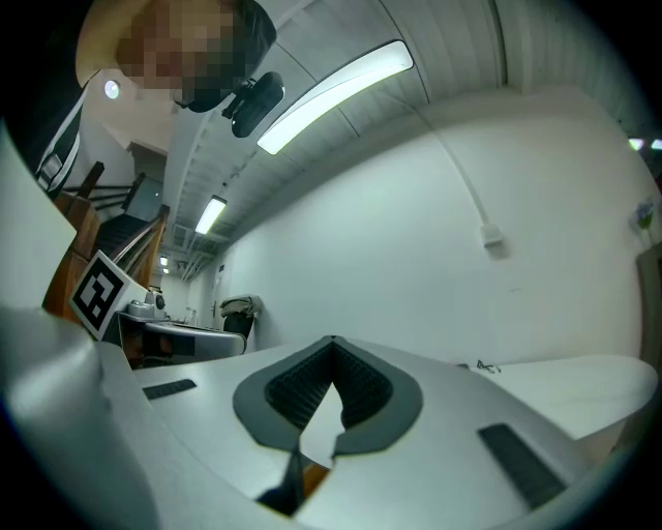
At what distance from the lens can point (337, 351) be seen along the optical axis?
94mm

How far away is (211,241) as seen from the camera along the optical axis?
303.8cm

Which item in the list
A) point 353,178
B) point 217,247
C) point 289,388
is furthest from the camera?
point 217,247

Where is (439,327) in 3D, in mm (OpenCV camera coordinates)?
(481, 297, 599)

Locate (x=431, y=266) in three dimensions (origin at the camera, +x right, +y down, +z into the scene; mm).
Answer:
(479, 22, 683)

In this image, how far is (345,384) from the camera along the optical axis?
0.083 metres

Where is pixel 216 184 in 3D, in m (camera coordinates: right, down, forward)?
(-1.520, -1.014, 1.654)

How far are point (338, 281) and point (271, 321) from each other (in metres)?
0.821

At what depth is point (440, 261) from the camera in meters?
0.664

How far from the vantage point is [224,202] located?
1.585 m

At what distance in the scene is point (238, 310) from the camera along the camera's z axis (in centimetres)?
115.3

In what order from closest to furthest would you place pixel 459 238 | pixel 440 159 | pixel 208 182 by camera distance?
pixel 459 238 < pixel 440 159 < pixel 208 182

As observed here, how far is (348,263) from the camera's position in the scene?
0.983m

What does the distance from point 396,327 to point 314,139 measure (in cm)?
167.3

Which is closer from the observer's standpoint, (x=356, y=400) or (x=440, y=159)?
(x=356, y=400)

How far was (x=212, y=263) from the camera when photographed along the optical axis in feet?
11.060

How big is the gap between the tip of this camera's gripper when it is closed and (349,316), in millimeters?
839

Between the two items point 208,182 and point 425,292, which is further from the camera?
point 208,182

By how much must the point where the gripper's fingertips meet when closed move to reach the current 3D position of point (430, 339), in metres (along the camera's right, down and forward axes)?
(0.456, 0.299, 0.500)

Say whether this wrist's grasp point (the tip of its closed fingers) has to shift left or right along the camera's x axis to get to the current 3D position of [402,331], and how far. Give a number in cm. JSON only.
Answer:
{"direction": "right", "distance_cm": 35.1}

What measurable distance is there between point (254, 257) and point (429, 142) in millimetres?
2058

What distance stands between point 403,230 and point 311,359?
86.3cm

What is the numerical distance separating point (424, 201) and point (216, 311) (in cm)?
347.2

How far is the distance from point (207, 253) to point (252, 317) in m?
3.013

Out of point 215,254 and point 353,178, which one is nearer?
point 353,178

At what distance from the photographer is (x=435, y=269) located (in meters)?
0.667

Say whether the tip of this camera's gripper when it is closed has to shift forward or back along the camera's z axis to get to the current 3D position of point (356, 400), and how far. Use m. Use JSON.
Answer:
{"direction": "back", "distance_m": 0.034}
